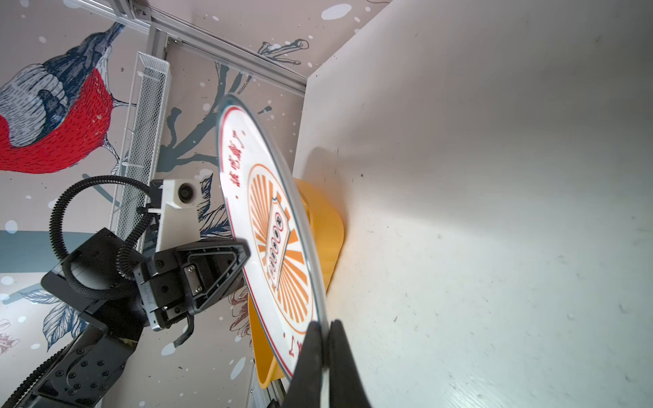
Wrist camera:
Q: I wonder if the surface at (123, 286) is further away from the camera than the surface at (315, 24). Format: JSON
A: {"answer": false}
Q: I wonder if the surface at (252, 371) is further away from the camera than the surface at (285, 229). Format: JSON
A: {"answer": true}
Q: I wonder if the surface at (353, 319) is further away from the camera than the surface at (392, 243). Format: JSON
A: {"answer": true}
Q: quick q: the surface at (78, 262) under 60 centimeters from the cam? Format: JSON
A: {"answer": true}
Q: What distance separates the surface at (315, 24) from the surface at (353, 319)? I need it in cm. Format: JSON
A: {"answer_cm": 51.3}
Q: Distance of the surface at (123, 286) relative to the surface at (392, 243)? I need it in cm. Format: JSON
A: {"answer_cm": 31.7}
